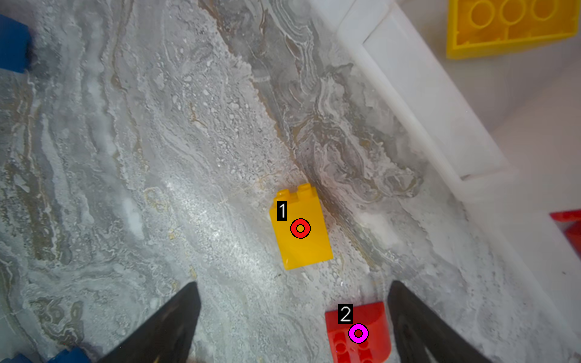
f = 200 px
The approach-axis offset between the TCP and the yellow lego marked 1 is 4 cm.
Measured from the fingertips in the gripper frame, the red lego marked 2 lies 5 cm to the right, 7 cm down and 2 cm forward.
